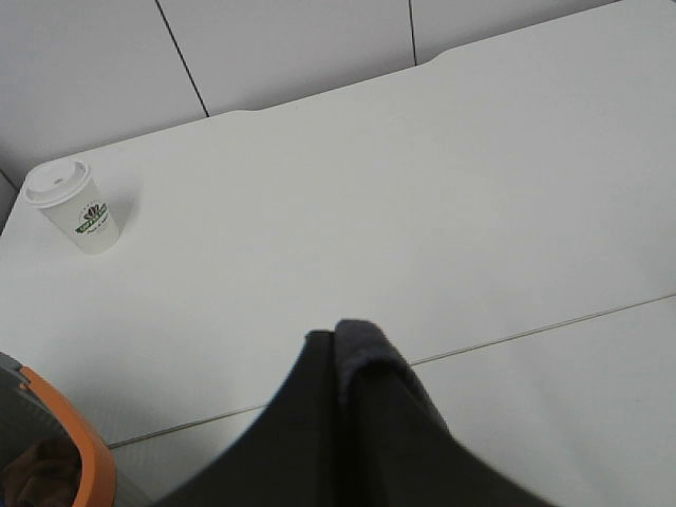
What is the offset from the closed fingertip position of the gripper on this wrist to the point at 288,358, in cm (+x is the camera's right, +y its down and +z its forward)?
(-5.2, 11.0, 45.5)

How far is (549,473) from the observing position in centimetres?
44.4

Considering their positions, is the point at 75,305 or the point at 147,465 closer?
the point at 147,465

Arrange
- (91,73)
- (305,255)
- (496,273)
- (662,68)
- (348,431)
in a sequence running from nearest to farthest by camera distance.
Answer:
1. (348,431)
2. (496,273)
3. (305,255)
4. (662,68)
5. (91,73)

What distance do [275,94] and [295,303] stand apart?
50.8 cm

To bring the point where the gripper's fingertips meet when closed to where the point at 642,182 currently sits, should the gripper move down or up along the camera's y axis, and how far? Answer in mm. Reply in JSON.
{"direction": "up", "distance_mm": 91}

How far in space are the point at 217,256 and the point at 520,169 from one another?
1.408ft

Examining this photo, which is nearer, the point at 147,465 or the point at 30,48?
the point at 147,465

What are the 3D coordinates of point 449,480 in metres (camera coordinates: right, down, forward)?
(0.014, 0.030, 0.064)

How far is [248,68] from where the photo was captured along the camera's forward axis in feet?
3.108

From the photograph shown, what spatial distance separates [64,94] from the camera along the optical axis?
3.004ft

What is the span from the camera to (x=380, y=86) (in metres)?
0.937

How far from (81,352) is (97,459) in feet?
1.170

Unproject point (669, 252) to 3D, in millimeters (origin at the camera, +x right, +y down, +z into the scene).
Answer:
(361, 24, 570)

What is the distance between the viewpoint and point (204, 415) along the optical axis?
1.799 ft

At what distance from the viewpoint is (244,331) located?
615 mm

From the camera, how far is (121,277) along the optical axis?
2.375ft

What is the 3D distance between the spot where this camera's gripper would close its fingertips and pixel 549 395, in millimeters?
437

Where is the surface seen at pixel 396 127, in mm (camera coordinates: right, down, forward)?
(97, -166, 837)

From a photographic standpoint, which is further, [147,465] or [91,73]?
[91,73]

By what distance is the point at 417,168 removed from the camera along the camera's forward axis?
755 mm

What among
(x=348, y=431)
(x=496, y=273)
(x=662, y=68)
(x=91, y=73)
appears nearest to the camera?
(x=348, y=431)

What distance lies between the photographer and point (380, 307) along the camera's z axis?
1.960 ft

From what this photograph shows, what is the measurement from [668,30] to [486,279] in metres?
0.607

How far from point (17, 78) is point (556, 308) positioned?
89.8cm

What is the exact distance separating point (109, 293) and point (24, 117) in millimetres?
437

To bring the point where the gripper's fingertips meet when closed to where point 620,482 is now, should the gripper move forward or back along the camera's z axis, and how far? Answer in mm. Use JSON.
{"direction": "forward", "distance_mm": 307}
